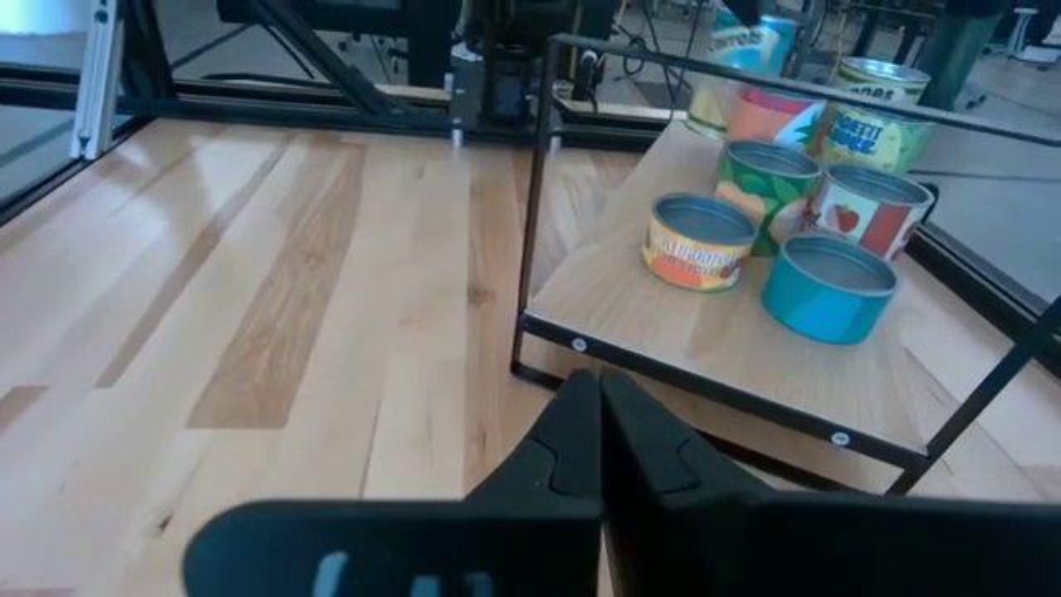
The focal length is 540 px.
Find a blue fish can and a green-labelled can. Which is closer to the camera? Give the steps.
Blue fish can: pixel (834, 282), depth ≈ 29.0 cm
Green-labelled can: pixel (768, 174), depth ≈ 33.8 cm
Comparison: 29.0 < 33.8
Closer to the camera: blue fish can
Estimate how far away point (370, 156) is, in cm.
53.6
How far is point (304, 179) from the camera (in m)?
0.481
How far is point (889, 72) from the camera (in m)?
0.431
